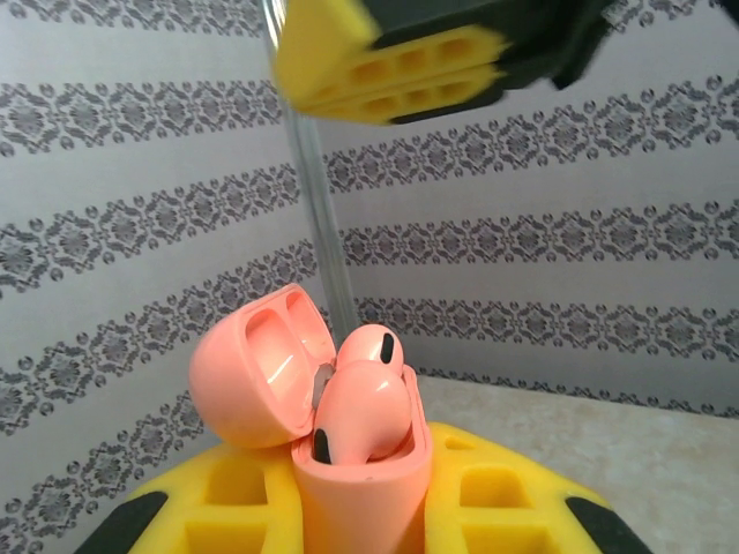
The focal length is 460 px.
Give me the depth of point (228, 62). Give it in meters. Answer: 0.681 m
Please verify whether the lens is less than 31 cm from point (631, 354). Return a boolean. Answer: false
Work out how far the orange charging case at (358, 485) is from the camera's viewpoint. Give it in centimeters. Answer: 5.9 cm
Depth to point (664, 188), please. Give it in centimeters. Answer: 52.9 cm
